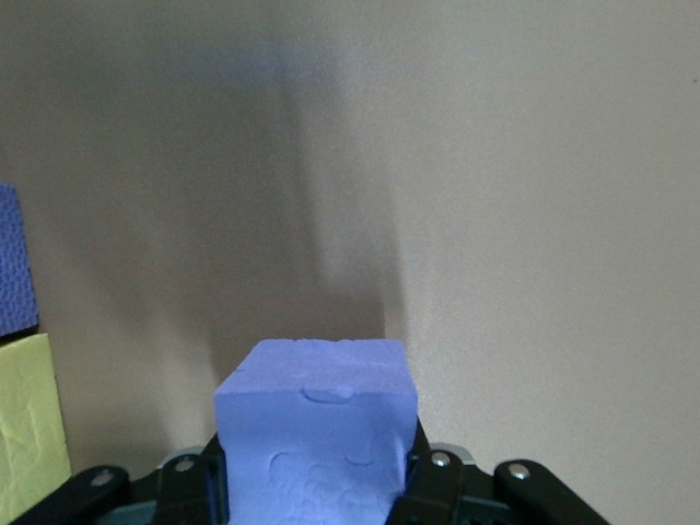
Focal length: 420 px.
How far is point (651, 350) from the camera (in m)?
0.202
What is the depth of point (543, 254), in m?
0.195
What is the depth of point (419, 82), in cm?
18.6
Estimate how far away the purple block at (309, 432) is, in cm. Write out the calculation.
Real size ~ 5.4 cm
Opposite edges: (218, 432), (415, 432)
Size in the image = 415 - 218 = 197 px
Distance from the camera = focal length * real size / size in the image = 420 * 5.4 / 197 = 11.5 cm
